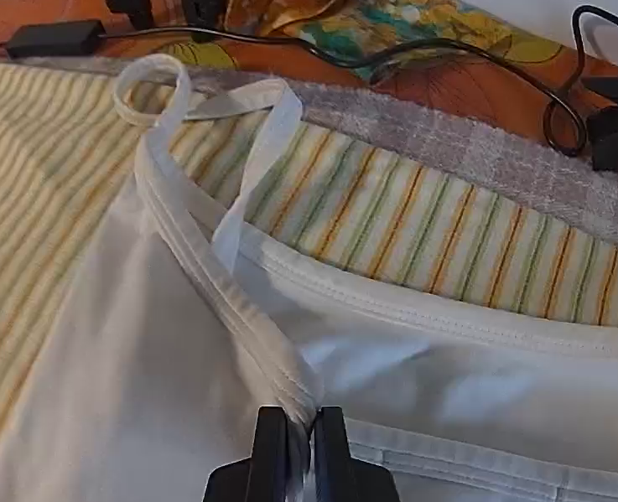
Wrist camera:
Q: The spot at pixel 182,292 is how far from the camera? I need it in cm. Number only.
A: 14
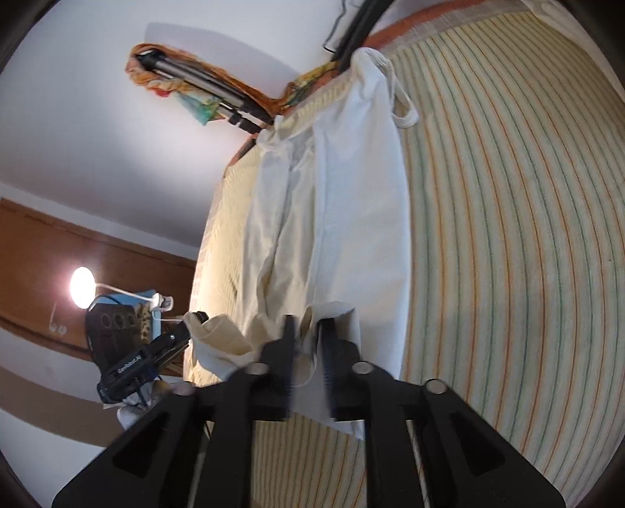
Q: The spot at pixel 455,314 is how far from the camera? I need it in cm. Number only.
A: 10
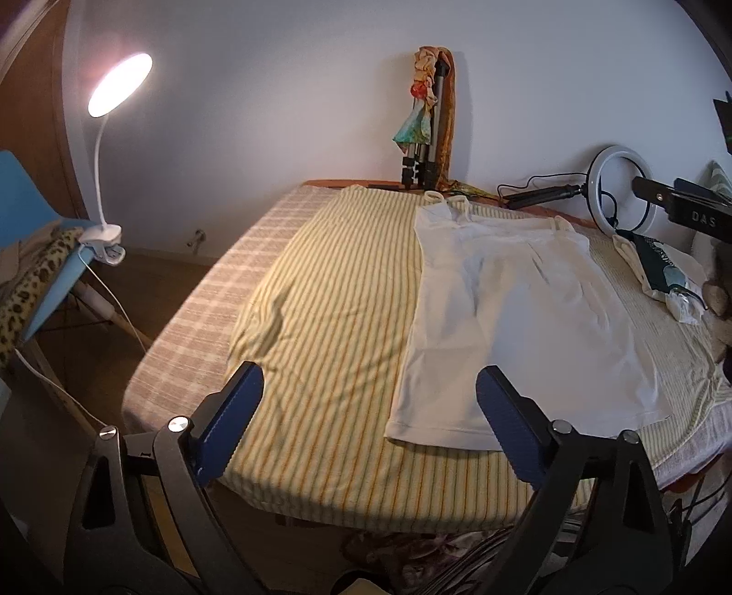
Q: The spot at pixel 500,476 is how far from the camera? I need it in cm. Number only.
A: 16
